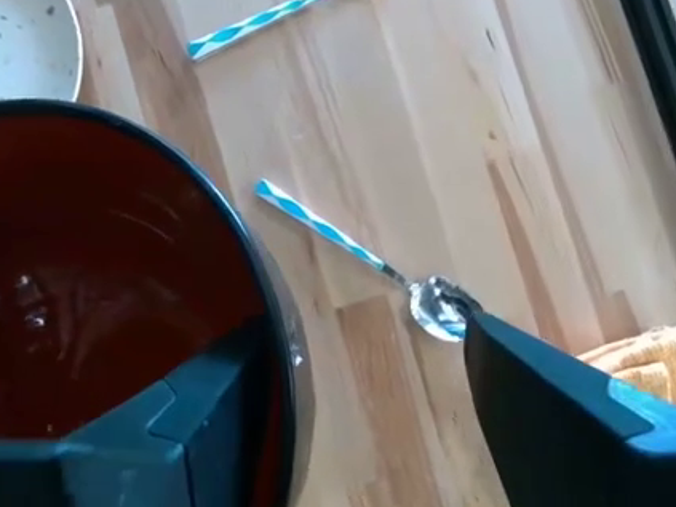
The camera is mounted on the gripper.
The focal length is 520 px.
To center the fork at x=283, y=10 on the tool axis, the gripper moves 4cm to the left and 8cm up.
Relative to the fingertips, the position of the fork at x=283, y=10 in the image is higher.
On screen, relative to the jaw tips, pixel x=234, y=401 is lower.
